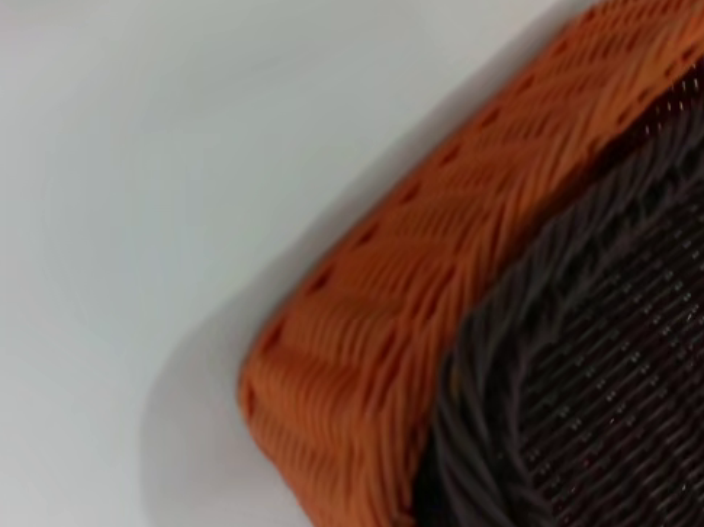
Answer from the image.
The distance separating the surface at x=441, y=79 and the orange basket at x=404, y=325 is roughly 13 centimeters.
The distance separating the surface at x=587, y=128 and the surface at x=203, y=141 is roughly 11 centimeters.
The distance separating the surface at x=232, y=54 and the surface at x=128, y=449 is roughly 12 centimeters.
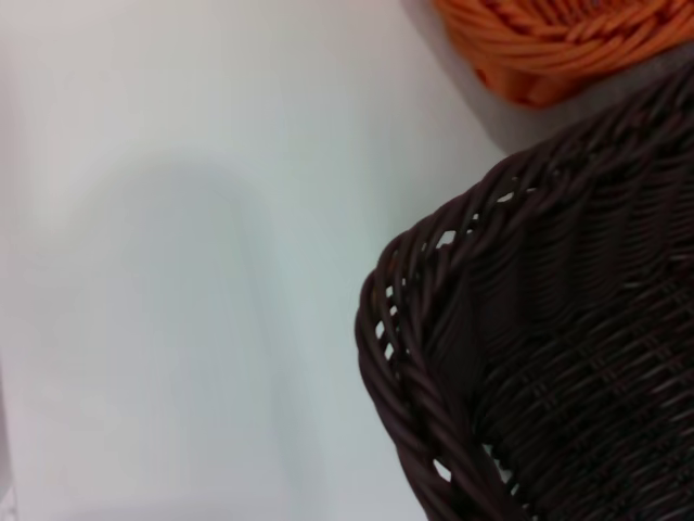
The distance separating the surface at x=113, y=156 and the brown basket at x=521, y=359 is roughly 18 centimeters.
The distance separating the surface at x=576, y=49 and the surface at x=614, y=55 is roughly 1 centimeter.
The distance separating the surface at x=268, y=32 and the surface at x=279, y=155 is roughly 6 centimeters.
